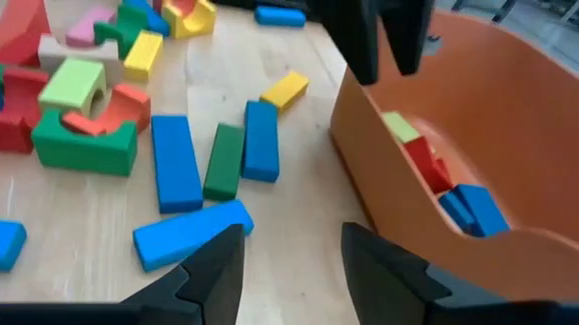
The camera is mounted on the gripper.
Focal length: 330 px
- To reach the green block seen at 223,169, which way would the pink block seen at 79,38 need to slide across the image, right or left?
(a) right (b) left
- (a)
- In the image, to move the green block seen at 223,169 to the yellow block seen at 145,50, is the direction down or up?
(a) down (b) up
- (b)
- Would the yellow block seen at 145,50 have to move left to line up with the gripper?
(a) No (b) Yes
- (a)
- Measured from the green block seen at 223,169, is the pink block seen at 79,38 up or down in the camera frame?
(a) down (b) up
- (b)
